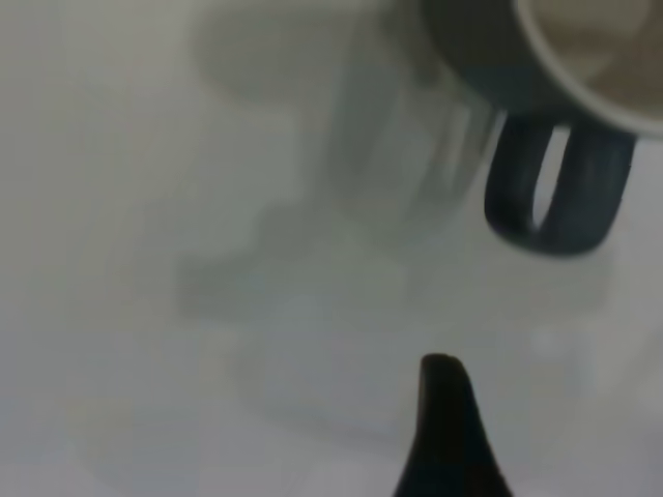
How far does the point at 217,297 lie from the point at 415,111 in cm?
10.4

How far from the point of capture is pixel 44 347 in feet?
0.836

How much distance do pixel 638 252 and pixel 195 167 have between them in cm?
17.0

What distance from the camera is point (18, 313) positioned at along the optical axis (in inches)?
9.85

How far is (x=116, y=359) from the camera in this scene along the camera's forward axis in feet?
0.844

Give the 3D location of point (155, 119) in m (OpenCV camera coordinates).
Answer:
(-0.065, -0.049, 0.228)

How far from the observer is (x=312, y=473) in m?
0.274

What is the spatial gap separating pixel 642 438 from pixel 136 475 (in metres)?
0.215

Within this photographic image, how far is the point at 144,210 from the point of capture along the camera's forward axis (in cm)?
23.8

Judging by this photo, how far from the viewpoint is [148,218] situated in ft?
0.785

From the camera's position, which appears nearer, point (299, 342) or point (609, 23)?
point (609, 23)

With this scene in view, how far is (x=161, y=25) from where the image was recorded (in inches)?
8.55

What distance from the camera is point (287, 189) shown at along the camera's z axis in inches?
9.30

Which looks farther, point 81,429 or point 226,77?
point 81,429

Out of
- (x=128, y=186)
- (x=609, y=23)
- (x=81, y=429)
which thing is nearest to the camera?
(x=609, y=23)

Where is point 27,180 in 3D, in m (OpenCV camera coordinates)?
(-0.114, -0.028, 0.234)

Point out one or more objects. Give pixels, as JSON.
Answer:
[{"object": "cup", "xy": [487, 52]}]

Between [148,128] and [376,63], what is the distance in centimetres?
8.4
